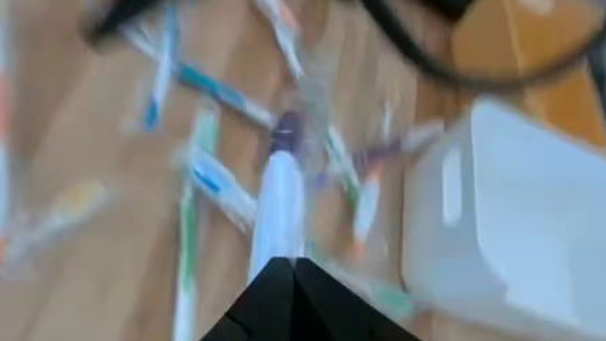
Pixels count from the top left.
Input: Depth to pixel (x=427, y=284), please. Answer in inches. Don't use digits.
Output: thirteen inches
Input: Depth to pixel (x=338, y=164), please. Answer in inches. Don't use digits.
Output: fourteen inches
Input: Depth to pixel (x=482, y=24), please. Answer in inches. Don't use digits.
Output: eighteen inches
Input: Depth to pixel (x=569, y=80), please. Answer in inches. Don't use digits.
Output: twenty-one inches
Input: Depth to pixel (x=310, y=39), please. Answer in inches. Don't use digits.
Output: sixteen inches
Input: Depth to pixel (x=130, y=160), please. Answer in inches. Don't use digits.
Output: eleven inches
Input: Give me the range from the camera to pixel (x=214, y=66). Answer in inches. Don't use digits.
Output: fourteen inches
